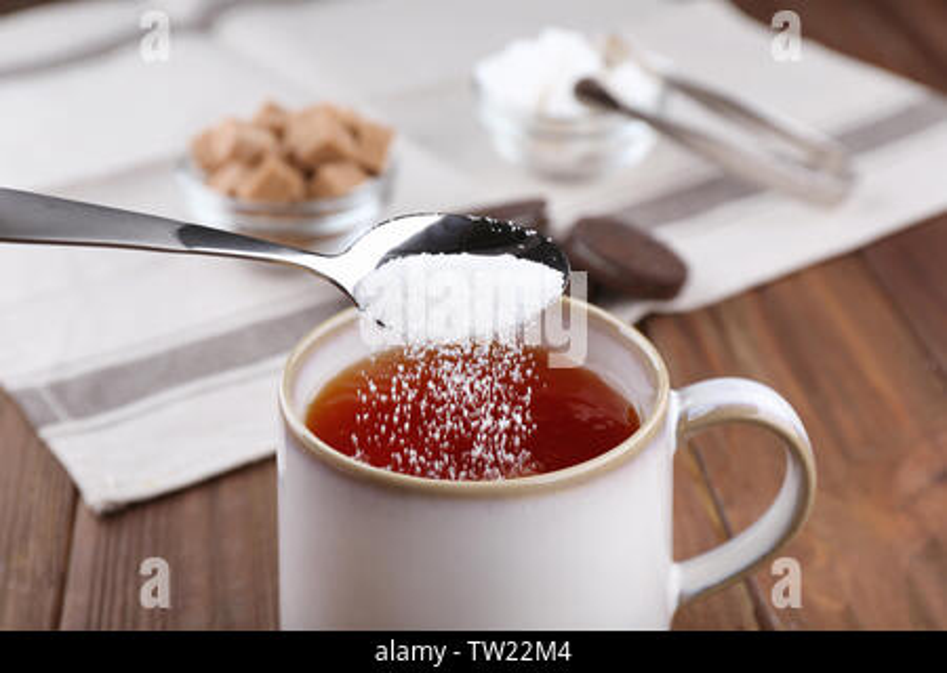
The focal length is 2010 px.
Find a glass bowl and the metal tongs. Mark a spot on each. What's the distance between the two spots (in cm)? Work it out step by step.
Glass bowl: pixel (287, 213), depth ≈ 64.8 cm
Metal tongs: pixel (748, 160), depth ≈ 68.8 cm
Difference across the image ≈ 15.6 cm
Depth difference = 68.8 − 64.8 = 4.0 cm
Total distance = √(difference across the image² + depth difference²) = √(15.6² + 4.0²) = 16.1 cm
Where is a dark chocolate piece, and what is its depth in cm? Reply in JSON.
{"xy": [626, 259], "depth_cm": 62.5}
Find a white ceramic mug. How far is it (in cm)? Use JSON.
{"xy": [518, 524], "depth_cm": 43.9}
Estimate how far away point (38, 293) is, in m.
0.641
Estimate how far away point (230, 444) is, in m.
0.569
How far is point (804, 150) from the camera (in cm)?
70.1
